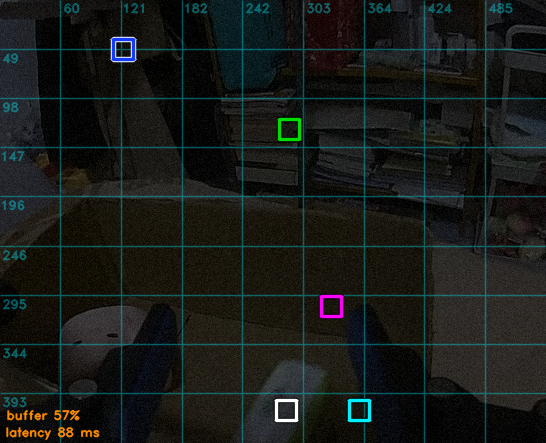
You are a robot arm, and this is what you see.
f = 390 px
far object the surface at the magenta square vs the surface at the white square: The surface at the magenta square
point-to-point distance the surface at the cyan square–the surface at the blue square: 104 centimetres
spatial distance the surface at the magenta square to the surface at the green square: 80 centimetres
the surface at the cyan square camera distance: 23 centimetres
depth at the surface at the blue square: 95 centimetres
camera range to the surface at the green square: 100 centimetres
